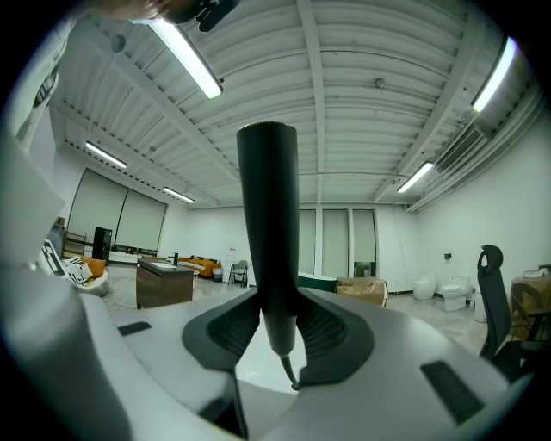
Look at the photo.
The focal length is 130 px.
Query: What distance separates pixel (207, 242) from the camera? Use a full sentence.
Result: From where the picture was taken, pixel (207, 242) is about 4.7 m away.
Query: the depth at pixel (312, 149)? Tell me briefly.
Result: The photo places pixel (312, 149) at a depth of 2.2 m.
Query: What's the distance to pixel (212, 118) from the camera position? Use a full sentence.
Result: The estimated depth of pixel (212, 118) from the camera is 1.6 m.
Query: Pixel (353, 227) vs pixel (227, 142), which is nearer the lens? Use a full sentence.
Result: Of pixel (353, 227) and pixel (227, 142), the one in front from the camera's view is pixel (227, 142).
